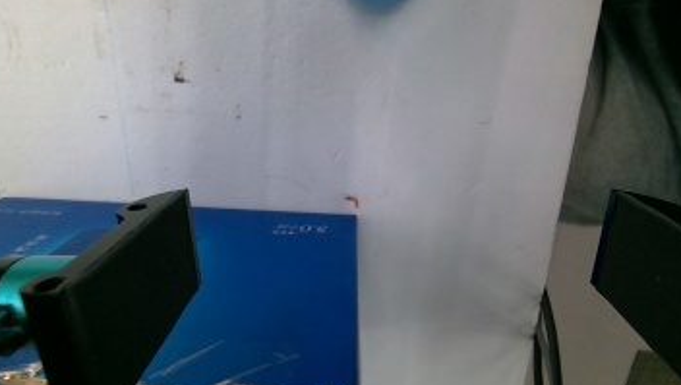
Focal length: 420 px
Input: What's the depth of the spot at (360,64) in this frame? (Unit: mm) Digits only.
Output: 262
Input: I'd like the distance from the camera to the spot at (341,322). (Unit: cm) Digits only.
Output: 17.8
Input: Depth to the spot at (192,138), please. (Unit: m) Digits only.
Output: 0.280
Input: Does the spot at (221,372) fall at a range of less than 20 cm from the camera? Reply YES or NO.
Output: YES
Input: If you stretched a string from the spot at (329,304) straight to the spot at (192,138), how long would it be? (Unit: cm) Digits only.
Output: 15.5
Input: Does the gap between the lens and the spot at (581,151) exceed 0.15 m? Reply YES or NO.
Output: YES
